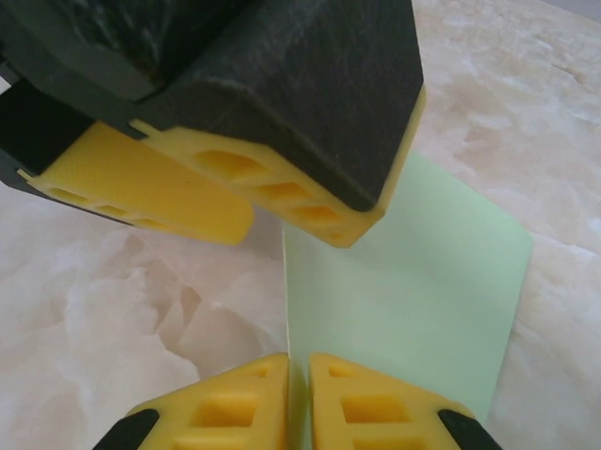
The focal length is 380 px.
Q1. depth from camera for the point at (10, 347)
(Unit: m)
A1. Roughly 0.122 metres.

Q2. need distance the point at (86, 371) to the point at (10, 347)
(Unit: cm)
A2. Estimated: 2.8 centimetres.

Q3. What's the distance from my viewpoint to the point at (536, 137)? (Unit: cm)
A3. 22.4 centimetres, roughly.

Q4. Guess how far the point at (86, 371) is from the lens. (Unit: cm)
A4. Around 12.0 centimetres.

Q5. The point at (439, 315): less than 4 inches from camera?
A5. Nope

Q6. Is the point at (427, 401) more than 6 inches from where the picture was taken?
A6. Nope

